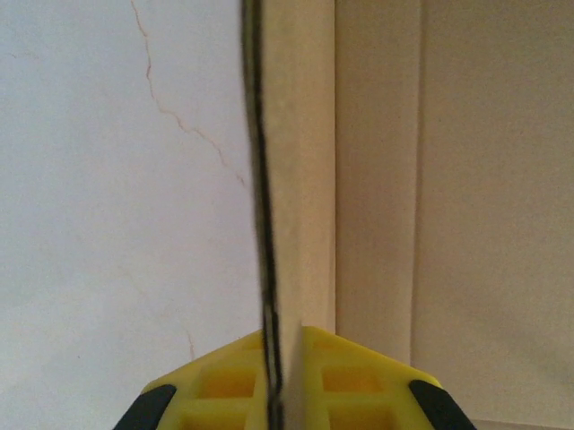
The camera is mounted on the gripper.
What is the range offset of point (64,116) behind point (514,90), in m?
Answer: approx. 0.054 metres
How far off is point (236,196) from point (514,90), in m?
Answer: approx. 0.178 metres
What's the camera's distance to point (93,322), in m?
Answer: approx. 0.276 metres
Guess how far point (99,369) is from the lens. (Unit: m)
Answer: approx. 0.283 metres
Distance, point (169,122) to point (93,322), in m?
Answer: approx. 0.170 metres
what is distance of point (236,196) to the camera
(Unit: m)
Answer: approx. 0.239 metres
